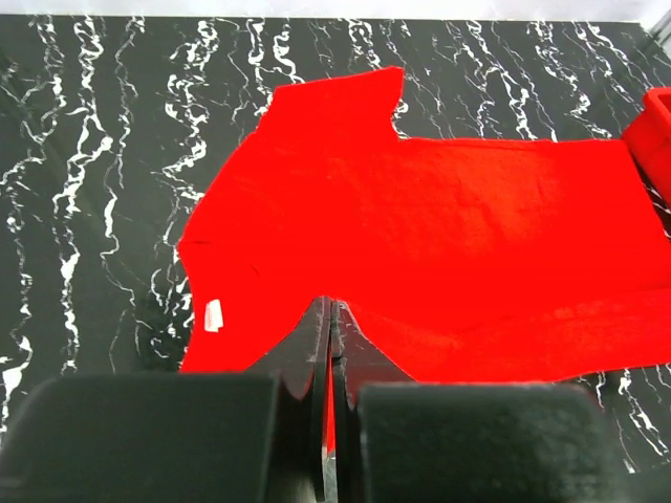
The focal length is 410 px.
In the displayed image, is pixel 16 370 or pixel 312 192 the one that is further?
pixel 312 192

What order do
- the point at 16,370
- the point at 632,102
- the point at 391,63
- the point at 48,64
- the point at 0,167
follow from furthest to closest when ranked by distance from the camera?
the point at 632,102
the point at 391,63
the point at 48,64
the point at 0,167
the point at 16,370

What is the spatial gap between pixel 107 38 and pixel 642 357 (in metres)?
0.781

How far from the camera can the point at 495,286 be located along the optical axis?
456 millimetres

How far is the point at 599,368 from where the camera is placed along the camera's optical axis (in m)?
0.436

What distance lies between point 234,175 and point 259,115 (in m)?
0.108

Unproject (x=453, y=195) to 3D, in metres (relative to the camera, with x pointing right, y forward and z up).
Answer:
(0.146, 0.514, 0.075)

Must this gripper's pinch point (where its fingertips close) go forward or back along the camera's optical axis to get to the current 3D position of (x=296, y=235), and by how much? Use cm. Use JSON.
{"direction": "forward", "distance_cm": 30.1}

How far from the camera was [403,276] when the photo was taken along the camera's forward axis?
1.463 ft

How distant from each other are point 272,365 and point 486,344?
0.391m

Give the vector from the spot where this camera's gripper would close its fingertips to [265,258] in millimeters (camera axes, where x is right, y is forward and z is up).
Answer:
(-74, 285, 16)

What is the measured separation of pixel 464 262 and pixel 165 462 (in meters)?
0.463

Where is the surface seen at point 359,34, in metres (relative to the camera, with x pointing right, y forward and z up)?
(0.035, 0.649, 0.354)

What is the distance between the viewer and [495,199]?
1.716ft

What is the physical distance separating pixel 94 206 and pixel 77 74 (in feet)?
0.695

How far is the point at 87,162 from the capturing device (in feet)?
1.516

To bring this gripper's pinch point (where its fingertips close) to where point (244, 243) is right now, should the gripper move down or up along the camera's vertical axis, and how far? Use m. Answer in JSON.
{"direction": "up", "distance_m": 0.032}

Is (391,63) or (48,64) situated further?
(391,63)

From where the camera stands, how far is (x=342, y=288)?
430mm

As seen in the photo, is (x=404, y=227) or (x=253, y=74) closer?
(x=404, y=227)

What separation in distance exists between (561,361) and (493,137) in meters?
0.320

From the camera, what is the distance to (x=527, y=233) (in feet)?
1.647

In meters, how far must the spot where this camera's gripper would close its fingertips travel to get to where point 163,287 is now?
0.312

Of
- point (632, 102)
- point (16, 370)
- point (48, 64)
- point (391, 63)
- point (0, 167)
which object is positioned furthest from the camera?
point (632, 102)

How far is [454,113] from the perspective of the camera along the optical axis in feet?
1.951

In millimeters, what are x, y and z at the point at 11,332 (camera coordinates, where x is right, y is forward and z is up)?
(-296, 367, -70)

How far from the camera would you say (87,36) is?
0.556 meters
